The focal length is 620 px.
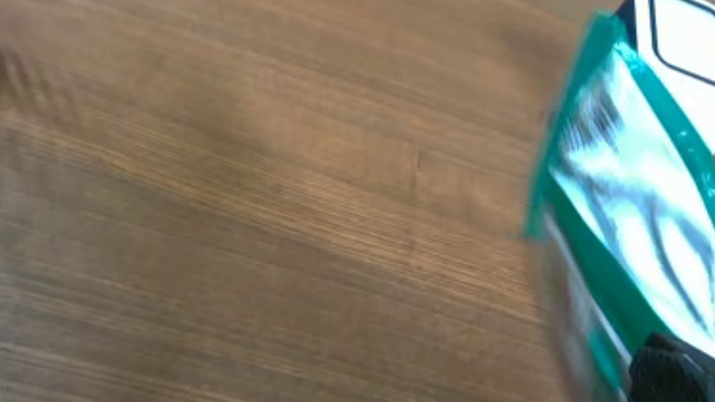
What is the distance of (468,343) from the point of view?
30.3 cm

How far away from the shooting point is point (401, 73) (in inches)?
17.23

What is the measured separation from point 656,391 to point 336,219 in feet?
0.783

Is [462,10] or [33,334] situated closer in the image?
[33,334]

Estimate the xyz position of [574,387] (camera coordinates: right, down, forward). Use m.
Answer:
(0.102, 0.088, 0.311)

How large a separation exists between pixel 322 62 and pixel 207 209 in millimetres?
159

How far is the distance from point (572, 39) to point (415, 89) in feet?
0.768

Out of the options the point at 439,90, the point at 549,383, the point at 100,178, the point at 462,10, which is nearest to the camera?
the point at 100,178

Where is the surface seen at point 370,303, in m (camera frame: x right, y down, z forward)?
(0.006, 0.047, 0.297)

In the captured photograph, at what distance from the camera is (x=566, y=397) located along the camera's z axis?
30.5cm

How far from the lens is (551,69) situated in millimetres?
526

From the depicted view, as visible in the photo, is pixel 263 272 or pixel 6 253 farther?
pixel 263 272

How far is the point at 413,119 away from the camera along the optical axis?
406 mm

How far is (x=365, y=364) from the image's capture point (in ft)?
0.900

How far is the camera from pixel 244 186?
31.3cm

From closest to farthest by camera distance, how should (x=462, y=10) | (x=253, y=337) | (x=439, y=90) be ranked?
(x=253, y=337), (x=439, y=90), (x=462, y=10)

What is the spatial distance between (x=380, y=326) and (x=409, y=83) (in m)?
0.202

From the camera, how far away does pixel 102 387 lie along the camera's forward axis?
22.5 cm

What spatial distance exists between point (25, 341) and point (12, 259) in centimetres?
3.7

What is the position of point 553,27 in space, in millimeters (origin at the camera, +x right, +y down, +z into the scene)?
(183, -163, 586)

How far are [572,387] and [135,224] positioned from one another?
0.219m

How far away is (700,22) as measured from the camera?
489 mm

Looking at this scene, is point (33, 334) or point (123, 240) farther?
point (123, 240)
